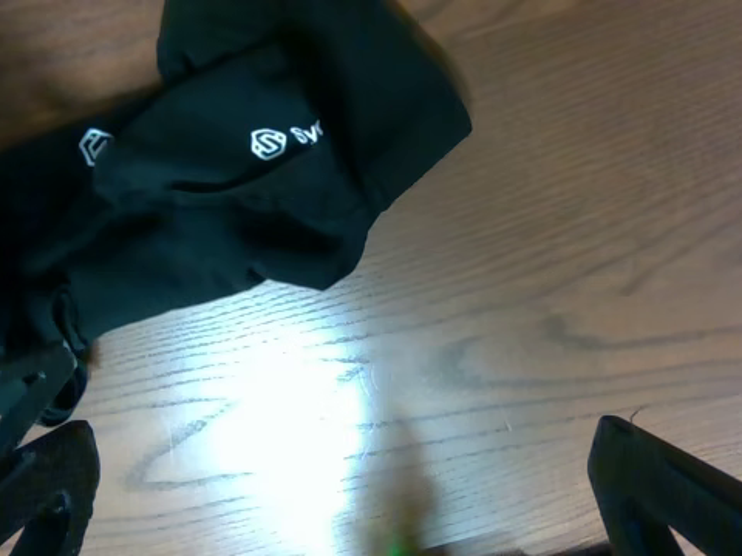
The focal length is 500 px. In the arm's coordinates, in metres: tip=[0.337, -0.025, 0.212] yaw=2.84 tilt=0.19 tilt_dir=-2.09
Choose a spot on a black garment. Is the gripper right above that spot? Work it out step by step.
Black garment: pixel (45, 249)
Going straight down, the gripper lands at: (326, 251)
Error right in the image ~ -0.158 m
Error up in the image ~ 0.002 m
Image right, in the arm's axes = (cos(yaw), sin(yaw)) = (cos(2.84), sin(2.84)) = (-0.955, 0.297)
Image up, in the arm's axes = (-sin(yaw), cos(yaw)) = (-0.297, -0.955)
Move = error right * image right + error up * image up = -0.158 * (-0.955, 0.297) + 0.002 * (-0.297, -0.955) = (0.150, -0.049) m
Goal = tip + move = (0.337, -0.025) + (0.150, -0.049) = (0.487, -0.074) m
Length of the move = sqrt(0.150**2 + (-0.049)**2) = 0.158 m
Lined up (within 0.02 m)? 0.158 >= 0.02, so no
